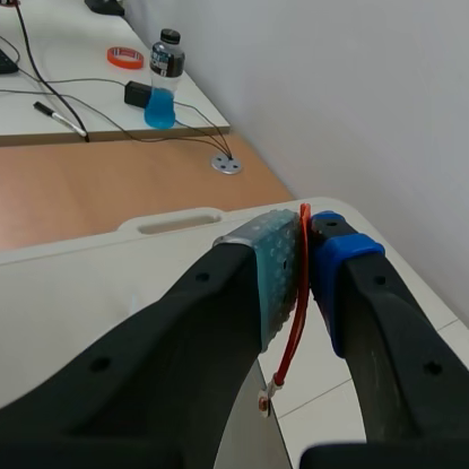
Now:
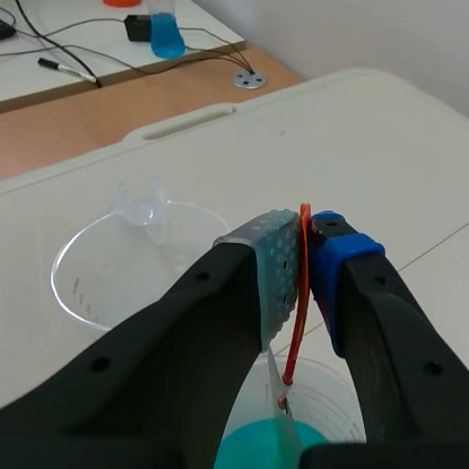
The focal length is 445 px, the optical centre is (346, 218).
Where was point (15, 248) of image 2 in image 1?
[14, 316]
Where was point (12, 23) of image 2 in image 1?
[17, 60]
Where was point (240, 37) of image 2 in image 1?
[225, 122]
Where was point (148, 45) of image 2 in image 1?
[141, 111]
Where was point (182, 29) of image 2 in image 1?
[176, 104]
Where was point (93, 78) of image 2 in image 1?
[83, 132]
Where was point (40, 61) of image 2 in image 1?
[36, 104]
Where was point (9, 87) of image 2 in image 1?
[0, 124]
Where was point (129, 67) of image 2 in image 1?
[119, 128]
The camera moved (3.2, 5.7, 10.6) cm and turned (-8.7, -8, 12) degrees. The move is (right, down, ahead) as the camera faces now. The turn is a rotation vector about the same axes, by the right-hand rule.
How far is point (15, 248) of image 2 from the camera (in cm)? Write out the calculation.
In image 1: (14, 316)
Lens distortion: too large to triangulate
Depth: about 33.5 cm
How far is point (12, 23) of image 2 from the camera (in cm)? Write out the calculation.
In image 1: (17, 60)
Lens distortion: too large to triangulate
Depth: about 95.8 cm
